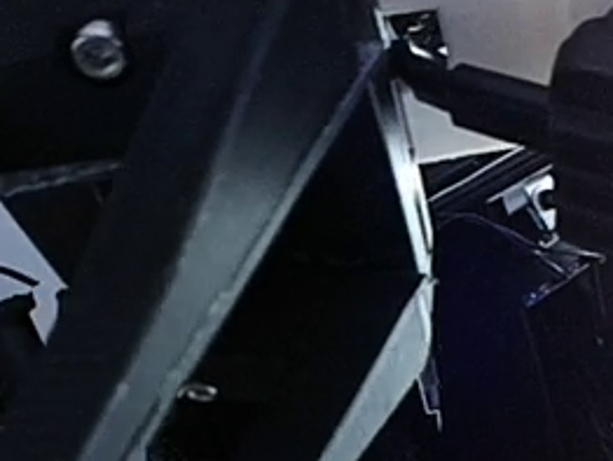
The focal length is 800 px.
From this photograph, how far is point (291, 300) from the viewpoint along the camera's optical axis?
0.427 feet

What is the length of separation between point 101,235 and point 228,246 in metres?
0.01

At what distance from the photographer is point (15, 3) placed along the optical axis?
91 mm

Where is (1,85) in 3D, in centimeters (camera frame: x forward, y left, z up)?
(9.2, 3.7, 1.8)

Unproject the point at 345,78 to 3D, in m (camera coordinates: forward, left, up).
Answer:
(0.094, -0.005, 0.018)

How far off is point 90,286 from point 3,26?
0.126ft

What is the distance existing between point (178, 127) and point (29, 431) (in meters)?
0.03

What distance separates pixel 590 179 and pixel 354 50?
1.51 inches

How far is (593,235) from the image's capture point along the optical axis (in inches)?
4.51

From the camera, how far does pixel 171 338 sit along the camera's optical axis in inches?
2.94

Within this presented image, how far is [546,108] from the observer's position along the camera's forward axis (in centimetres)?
11.4

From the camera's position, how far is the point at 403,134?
131 millimetres

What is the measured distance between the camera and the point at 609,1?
0.11 m

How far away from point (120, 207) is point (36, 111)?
0.03 m

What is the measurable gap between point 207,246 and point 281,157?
0.01 metres

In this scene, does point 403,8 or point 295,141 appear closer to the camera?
point 295,141

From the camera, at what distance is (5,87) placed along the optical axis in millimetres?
92

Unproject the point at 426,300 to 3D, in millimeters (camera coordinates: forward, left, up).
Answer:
(134, -20, -12)

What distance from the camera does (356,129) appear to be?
0.364 feet
